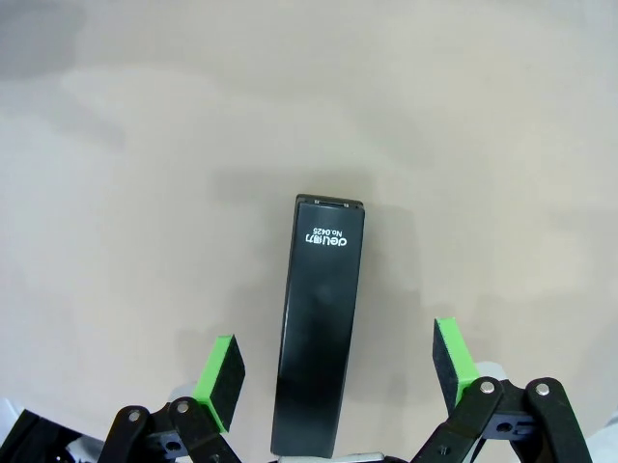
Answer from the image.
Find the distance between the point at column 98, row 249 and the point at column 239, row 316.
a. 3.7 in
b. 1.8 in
a
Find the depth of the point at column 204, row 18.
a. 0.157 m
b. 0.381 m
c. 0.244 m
a
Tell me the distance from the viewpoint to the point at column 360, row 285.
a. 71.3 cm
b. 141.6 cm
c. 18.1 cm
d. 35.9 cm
c
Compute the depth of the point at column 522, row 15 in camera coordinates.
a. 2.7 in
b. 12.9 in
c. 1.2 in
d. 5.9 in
d
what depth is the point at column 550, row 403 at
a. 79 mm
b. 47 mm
a
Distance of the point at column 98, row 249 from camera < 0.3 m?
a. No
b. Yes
b
